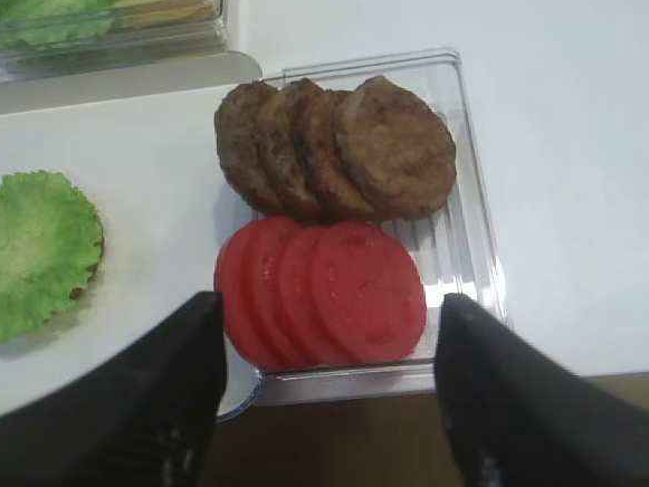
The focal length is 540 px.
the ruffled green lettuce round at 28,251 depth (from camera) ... 35.7 cm
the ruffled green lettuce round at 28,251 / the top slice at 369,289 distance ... 22.2 cm
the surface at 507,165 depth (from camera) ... 36.0 cm
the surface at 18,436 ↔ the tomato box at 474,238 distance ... 30.8 cm
